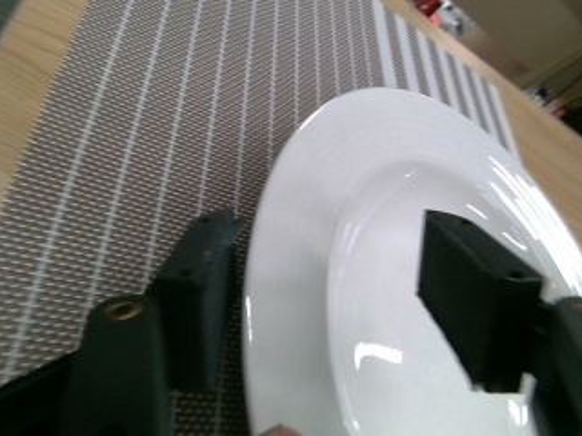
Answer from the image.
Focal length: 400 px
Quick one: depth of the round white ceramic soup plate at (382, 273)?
Around 158 mm.
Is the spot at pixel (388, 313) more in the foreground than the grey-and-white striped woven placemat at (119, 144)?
Nope.
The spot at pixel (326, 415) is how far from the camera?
Around 77 mm.
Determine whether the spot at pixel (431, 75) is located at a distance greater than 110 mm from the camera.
Yep.
